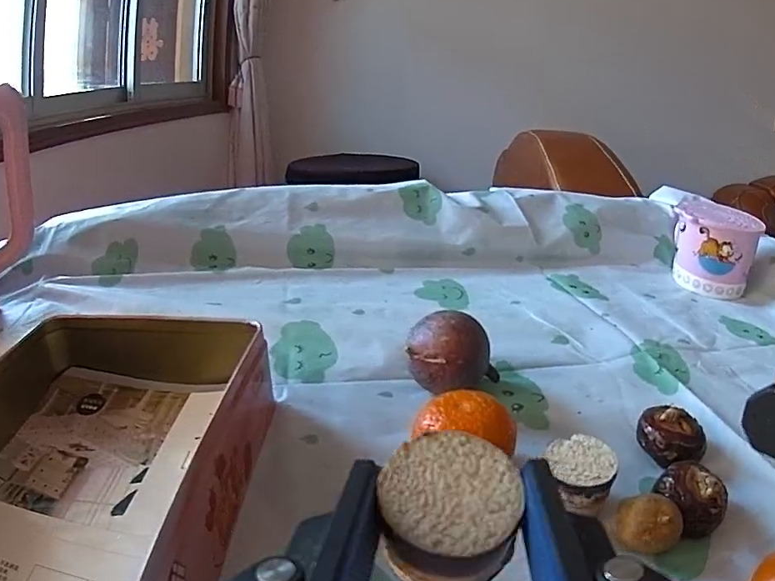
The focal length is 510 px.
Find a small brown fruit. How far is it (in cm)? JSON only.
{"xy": [447, 345], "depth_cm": 26.6}
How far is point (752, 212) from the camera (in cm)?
217.5
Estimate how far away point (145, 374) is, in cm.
26.2
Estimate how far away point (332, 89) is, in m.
2.303
